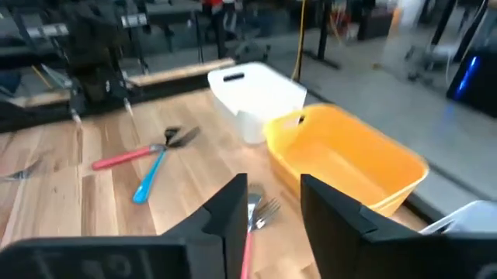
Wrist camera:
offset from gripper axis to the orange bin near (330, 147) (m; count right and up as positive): 0.122, -0.111
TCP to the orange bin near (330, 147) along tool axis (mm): 308
